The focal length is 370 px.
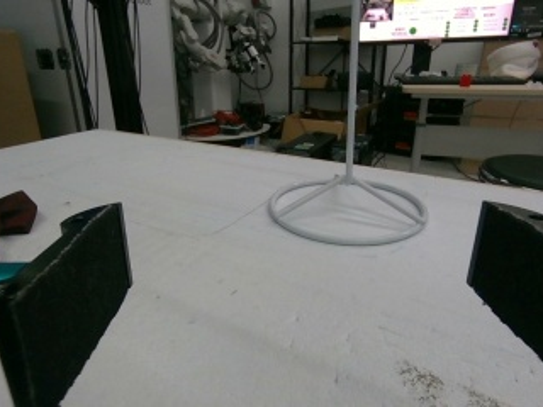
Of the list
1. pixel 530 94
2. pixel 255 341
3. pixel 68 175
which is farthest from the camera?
pixel 530 94

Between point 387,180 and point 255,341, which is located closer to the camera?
point 255,341

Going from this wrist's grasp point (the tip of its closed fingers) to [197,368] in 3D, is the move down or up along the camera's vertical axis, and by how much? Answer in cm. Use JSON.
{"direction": "down", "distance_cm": 7.0}

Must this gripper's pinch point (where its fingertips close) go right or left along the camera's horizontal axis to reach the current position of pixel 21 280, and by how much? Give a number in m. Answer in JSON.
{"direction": "left", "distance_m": 0.045}

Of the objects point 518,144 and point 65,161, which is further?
point 518,144

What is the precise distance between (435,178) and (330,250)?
0.665ft

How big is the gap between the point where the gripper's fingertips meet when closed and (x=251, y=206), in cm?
23.1

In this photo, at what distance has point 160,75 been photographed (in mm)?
2546

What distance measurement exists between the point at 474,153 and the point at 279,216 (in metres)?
1.70

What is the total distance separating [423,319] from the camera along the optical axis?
0.20m

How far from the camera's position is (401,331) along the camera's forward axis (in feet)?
0.62

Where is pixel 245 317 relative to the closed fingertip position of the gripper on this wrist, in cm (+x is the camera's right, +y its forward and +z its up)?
(-2.0, 8.8, -5.6)

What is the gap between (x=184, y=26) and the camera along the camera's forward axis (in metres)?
2.67

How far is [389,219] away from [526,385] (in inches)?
6.51

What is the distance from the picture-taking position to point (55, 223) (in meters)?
0.31

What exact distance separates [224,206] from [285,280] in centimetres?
13.0

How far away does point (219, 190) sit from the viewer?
380 mm

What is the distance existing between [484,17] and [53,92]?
2.23 meters

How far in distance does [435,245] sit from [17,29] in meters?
2.59

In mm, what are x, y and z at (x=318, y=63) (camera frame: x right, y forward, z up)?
(422, 3356, 1272)

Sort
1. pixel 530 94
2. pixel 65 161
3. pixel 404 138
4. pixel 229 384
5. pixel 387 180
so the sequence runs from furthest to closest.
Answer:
pixel 404 138 → pixel 530 94 → pixel 65 161 → pixel 387 180 → pixel 229 384

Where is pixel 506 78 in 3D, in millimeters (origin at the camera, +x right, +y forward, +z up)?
(857, 1363, 456)

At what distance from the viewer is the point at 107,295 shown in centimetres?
8.1

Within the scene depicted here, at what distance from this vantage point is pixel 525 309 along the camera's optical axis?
80 mm

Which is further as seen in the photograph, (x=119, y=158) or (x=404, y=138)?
(x=404, y=138)

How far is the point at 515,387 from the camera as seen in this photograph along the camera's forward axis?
16.0 centimetres

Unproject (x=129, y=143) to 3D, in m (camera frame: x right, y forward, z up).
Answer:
(-0.226, 0.580, 0.096)
